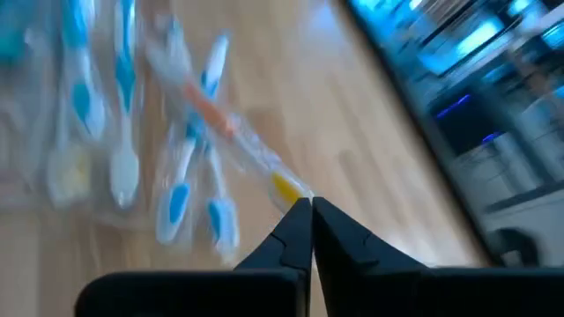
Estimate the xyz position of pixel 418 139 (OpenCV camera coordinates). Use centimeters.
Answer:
(18.3, -2.6, 39.9)

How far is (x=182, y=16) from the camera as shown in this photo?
9.88 inches

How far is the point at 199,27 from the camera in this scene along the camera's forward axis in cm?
25.7

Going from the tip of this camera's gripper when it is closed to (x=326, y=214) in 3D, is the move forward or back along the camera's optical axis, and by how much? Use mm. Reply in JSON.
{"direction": "back", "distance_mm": 22}

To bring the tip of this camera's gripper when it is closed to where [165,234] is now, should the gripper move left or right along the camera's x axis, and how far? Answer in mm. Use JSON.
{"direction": "left", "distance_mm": 75}

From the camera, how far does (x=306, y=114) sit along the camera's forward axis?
0.282 metres

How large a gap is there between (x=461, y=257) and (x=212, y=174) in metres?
0.284

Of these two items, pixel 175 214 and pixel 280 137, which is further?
pixel 280 137

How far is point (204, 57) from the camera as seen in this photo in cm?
24.0

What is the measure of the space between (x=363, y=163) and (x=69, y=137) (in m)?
0.243

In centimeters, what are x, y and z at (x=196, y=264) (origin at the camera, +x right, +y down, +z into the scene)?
(-4.9, 5.8, 15.5)

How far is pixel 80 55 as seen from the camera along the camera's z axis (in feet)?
0.533

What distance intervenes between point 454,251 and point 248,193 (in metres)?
0.246

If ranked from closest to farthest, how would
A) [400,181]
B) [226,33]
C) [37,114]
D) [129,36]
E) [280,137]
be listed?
1. [37,114]
2. [129,36]
3. [280,137]
4. [226,33]
5. [400,181]

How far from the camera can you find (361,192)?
0.269 m

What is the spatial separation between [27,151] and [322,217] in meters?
0.145

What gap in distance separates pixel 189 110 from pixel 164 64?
4.2 centimetres

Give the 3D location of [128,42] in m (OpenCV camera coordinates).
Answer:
(-0.110, -0.080, 0.195)

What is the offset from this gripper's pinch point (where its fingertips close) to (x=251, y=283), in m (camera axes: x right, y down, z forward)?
(-0.015, -0.003, -0.075)

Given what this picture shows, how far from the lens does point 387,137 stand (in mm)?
353

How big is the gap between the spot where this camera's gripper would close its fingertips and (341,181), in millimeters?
155

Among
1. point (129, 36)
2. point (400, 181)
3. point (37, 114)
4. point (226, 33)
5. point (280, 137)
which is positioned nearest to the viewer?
point (37, 114)

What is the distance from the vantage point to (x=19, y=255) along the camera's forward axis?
0.386 ft

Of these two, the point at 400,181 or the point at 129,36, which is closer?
the point at 129,36

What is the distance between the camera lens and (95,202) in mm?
142

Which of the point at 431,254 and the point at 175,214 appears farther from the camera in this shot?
the point at 431,254

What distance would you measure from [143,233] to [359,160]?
212 millimetres
